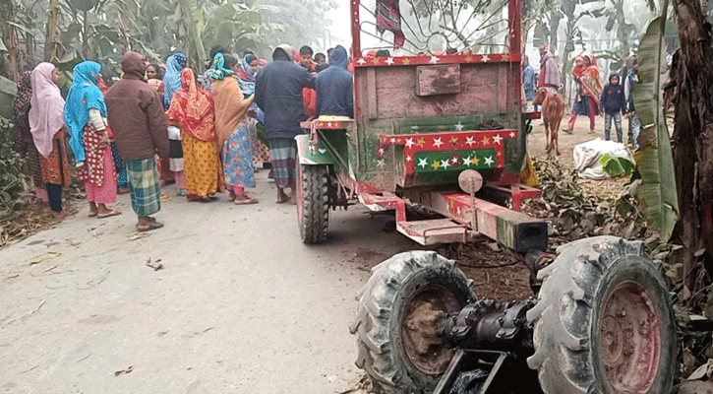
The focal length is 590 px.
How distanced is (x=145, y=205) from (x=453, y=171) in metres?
3.81

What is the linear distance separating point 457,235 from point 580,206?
7.13ft

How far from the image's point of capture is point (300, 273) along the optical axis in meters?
4.96

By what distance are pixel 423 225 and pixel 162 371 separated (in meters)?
1.84

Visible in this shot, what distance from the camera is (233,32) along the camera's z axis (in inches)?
811

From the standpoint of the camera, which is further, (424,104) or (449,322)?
(424,104)

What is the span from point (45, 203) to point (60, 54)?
356 centimetres

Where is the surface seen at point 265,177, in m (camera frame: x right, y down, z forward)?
(-1.59, -0.33, 10.27)

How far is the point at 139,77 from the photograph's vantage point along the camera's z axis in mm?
6617

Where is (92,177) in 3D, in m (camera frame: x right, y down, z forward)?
(-3.13, -0.23, 7.00)

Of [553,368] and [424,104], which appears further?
[424,104]

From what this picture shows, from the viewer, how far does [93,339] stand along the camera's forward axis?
385 centimetres

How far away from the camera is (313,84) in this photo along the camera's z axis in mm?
7703

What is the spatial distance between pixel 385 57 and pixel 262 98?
349 centimetres

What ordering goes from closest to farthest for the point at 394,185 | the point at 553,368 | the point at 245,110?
1. the point at 553,368
2. the point at 394,185
3. the point at 245,110

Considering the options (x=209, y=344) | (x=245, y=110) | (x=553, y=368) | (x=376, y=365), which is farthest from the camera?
(x=245, y=110)

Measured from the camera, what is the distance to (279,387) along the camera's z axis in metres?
3.09

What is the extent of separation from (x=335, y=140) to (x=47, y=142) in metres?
4.17

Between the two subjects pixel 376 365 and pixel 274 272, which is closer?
pixel 376 365

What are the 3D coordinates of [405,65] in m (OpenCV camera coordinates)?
(0.38, -1.02, 4.57)

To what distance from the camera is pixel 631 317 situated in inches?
86.8

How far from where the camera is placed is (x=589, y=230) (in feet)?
16.2

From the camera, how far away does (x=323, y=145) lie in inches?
216
